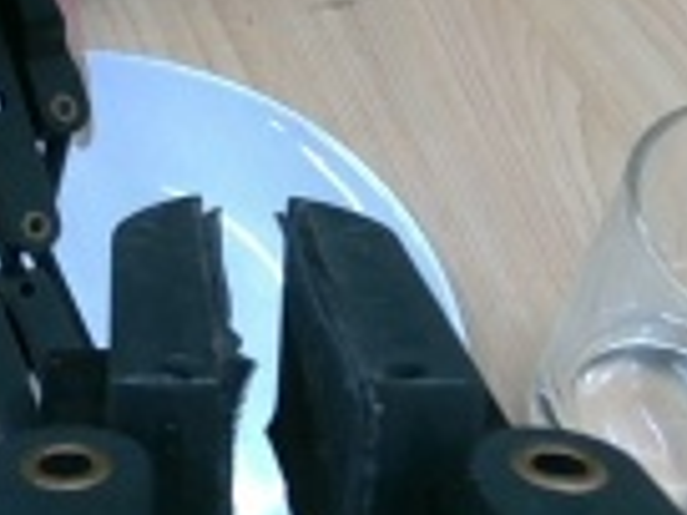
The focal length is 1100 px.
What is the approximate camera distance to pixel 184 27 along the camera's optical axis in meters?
0.370

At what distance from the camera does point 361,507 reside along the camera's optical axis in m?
0.080

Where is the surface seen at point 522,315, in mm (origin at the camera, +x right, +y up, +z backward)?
(48, -16, -319)

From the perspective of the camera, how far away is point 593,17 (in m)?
0.406

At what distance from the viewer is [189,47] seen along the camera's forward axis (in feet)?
1.191

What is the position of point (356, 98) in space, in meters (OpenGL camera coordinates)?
(0.003, 0.052, -0.361)

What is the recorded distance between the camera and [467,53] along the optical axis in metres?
0.383

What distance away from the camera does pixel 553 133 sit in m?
0.365

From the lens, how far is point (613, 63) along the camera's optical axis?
39.2 cm

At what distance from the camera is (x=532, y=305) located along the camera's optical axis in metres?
0.321

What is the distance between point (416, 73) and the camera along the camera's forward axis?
1.224 ft
